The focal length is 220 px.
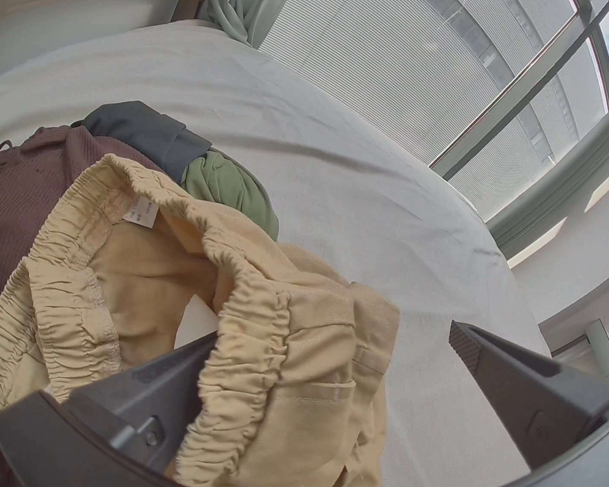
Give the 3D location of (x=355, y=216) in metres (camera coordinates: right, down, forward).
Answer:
(0.090, -0.048, 0.388)

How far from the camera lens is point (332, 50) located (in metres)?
0.822

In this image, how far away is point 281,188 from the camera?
1.077 feet

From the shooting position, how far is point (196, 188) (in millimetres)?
205

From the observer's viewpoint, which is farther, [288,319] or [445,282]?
[445,282]

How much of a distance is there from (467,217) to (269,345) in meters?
1.192

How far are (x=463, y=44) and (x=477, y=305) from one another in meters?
1.274

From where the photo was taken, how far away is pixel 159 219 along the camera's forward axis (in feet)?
0.535

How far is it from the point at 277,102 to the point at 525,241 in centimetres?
226.7

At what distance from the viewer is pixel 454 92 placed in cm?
89.9

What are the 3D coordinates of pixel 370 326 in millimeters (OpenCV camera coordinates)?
(45, 61, 152)

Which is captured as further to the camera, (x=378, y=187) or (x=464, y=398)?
(x=378, y=187)

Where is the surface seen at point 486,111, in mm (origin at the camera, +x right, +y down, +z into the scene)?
(1104, -800, 930)

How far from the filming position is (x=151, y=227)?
159 millimetres

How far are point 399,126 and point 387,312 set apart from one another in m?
1.277

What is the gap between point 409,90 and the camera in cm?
93.5

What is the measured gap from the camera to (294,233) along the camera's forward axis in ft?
0.962

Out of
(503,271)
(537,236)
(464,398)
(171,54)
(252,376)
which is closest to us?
(252,376)

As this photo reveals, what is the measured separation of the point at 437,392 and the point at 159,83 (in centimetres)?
66.4

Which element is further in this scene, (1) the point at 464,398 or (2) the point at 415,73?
(2) the point at 415,73

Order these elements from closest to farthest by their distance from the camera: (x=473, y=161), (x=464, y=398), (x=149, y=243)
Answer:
1. (x=149, y=243)
2. (x=464, y=398)
3. (x=473, y=161)

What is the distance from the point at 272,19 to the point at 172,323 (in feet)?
3.726

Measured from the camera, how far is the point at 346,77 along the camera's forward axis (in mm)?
917
